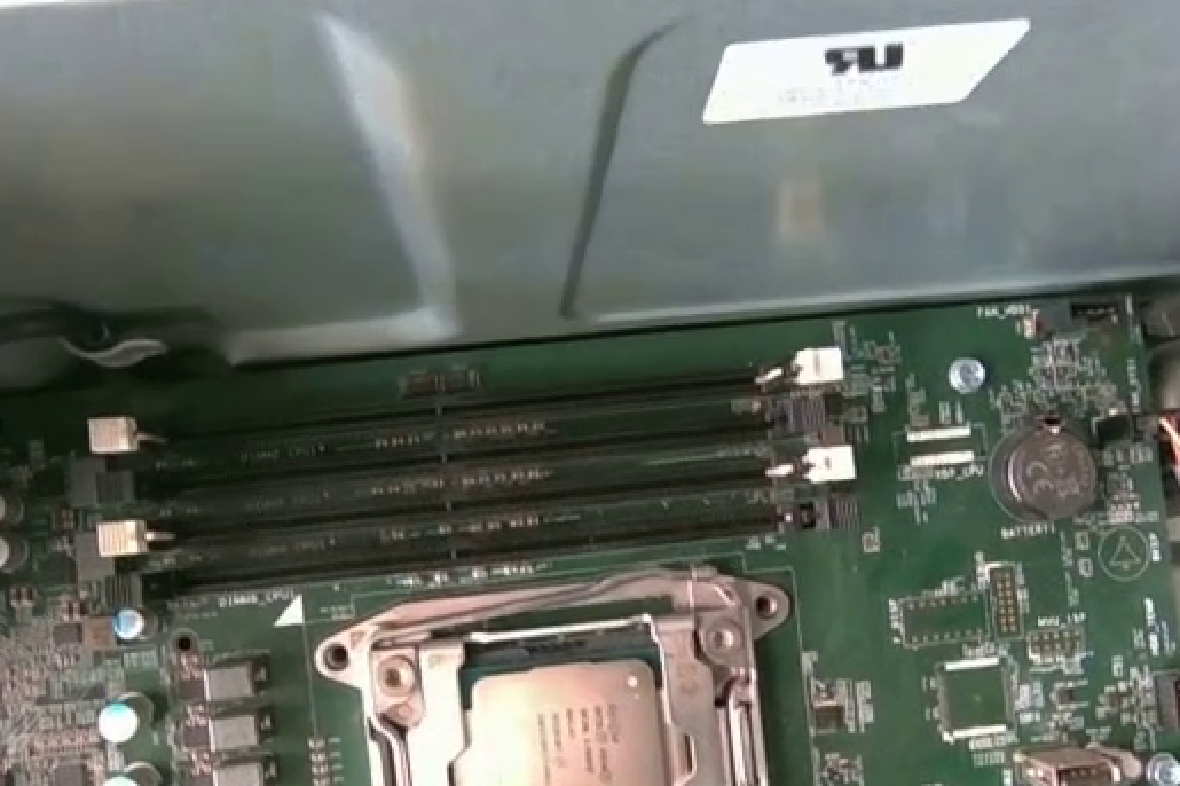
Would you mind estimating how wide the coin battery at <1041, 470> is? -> 2 cm
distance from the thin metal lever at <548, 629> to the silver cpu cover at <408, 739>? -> 4 cm
